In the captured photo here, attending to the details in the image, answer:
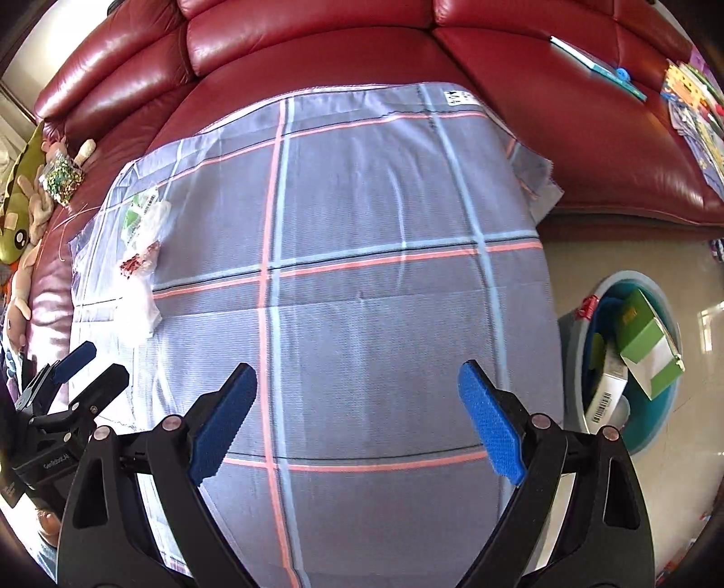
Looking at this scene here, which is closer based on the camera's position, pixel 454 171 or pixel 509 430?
pixel 509 430

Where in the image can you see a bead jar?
[59,179]

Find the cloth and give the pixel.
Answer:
[362, 204]

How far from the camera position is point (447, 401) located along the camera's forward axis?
174 mm

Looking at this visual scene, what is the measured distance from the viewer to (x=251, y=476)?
17.5 centimetres

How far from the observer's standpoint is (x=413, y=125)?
246mm

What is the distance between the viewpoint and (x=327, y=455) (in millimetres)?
174

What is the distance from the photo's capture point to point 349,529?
0.153m

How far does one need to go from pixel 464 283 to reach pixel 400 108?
207mm

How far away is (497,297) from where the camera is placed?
18.7cm

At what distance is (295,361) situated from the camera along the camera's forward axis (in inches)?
7.76

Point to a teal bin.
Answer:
(634, 358)

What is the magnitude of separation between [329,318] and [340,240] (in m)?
0.063

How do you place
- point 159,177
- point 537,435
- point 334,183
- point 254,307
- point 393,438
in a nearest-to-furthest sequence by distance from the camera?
1. point 537,435
2. point 393,438
3. point 254,307
4. point 334,183
5. point 159,177

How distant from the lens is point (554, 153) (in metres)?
0.307

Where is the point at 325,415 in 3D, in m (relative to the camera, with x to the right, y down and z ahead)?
(-0.023, 0.087, 0.183)

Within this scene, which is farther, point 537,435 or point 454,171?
point 454,171

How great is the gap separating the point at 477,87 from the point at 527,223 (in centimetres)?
35.5

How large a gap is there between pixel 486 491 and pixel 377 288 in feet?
0.580

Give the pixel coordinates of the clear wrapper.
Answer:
(138,272)

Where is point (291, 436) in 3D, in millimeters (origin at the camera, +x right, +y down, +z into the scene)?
(-48, 106, 181)
